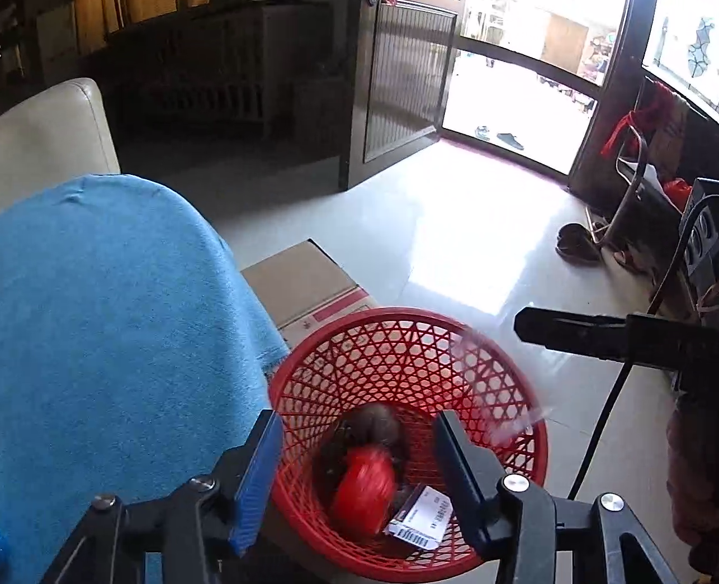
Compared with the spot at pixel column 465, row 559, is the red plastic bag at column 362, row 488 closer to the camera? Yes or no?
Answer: No
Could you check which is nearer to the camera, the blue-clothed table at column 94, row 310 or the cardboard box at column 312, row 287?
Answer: Closer: the blue-clothed table
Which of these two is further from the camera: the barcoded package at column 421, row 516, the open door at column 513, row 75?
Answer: The open door is farther.
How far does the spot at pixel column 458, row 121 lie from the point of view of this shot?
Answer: About 210.1 cm.
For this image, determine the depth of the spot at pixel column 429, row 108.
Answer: Estimated at 174.6 cm.
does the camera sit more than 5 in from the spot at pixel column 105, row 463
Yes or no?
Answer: Yes
